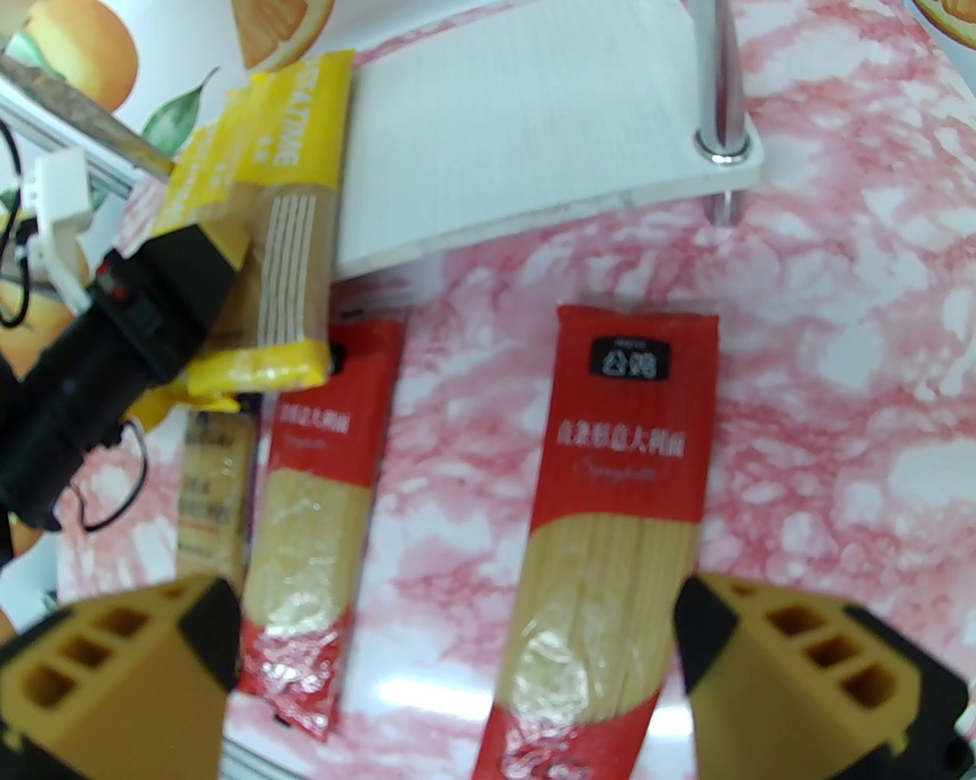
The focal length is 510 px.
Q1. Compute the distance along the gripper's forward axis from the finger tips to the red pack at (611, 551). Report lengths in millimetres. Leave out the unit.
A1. 96

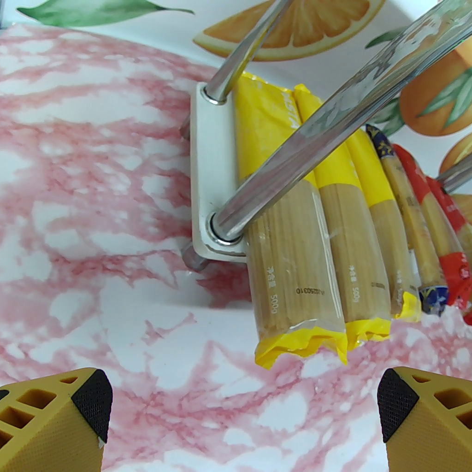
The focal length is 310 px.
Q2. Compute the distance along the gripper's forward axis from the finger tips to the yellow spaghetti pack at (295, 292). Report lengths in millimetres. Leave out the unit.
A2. 101

